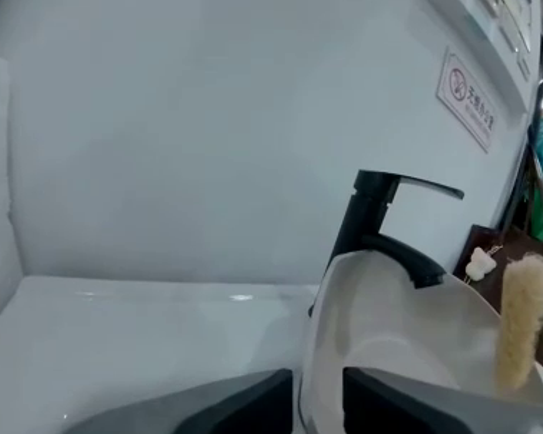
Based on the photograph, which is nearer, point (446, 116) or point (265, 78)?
point (265, 78)

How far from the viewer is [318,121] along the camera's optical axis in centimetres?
26.9

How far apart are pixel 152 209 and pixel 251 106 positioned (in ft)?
0.513

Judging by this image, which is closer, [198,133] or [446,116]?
[198,133]

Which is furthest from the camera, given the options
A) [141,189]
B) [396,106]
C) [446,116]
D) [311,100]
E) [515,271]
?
[446,116]

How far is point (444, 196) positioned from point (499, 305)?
292 mm

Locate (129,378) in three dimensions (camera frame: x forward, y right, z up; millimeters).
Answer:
(128, -117, -114)

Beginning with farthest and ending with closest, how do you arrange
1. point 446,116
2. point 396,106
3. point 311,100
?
point 446,116 > point 396,106 > point 311,100

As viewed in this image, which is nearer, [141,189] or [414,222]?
[141,189]

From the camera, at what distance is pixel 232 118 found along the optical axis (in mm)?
243

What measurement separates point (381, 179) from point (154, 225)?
24.6 centimetres

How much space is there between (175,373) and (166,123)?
0.236m

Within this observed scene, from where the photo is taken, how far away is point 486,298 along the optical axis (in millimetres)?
327

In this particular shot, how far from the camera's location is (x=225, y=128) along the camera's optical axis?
0.801ft

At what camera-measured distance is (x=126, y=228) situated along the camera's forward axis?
9.32 inches

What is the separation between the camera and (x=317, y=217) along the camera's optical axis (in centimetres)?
30.1

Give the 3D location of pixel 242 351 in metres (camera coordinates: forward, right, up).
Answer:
(0.182, -0.032, -0.125)

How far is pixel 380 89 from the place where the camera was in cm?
27.8

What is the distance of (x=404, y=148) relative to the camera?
31.3 centimetres

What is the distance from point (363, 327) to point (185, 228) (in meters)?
0.225

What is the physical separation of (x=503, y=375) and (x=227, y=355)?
23.1cm

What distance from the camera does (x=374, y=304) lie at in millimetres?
188

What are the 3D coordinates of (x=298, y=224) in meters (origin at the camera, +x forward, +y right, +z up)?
(0.295, 0.036, -0.009)
